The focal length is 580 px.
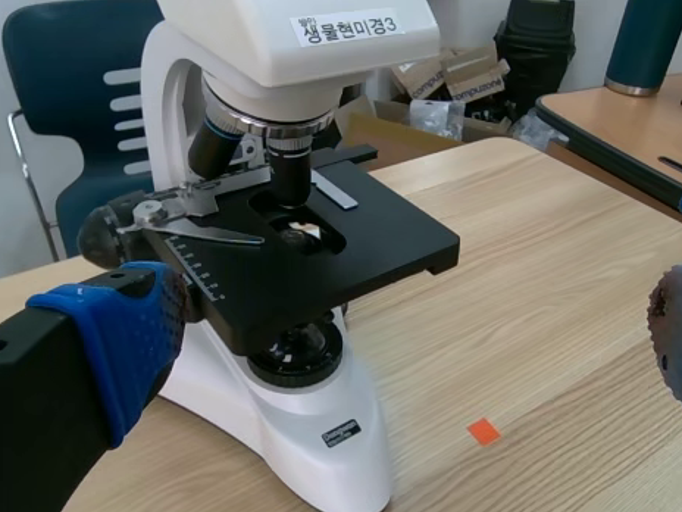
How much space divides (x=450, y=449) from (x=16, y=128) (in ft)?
3.645

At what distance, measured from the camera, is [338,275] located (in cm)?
29.0

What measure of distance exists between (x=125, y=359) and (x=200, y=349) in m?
0.319

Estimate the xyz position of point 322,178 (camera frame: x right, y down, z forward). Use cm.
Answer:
(-1.1, -4.8, 36.9)

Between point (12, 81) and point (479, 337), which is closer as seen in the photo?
point (479, 337)

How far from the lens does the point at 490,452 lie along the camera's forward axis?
16.23 inches

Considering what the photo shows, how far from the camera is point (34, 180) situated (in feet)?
4.046

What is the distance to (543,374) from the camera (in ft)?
1.565

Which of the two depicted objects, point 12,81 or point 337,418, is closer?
point 337,418

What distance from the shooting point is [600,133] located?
2.870 feet

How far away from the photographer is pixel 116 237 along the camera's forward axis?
0.387m

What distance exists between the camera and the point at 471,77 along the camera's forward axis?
82.24 inches

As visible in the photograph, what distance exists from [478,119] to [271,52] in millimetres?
2172

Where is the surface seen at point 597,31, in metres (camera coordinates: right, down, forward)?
(1.072, -0.937, 2.408)

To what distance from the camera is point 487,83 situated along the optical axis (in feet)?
6.955

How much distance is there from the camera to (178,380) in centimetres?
40.8

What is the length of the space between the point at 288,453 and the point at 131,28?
1081mm

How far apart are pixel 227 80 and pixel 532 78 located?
7.118ft

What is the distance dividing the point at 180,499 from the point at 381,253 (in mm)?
221

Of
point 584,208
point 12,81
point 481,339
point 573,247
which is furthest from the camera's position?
point 12,81

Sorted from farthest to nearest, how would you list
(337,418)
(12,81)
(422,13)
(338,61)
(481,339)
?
1. (12,81)
2. (481,339)
3. (337,418)
4. (422,13)
5. (338,61)

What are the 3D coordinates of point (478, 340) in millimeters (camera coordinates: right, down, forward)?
(123, 76, 510)

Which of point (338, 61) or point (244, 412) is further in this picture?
point (244, 412)
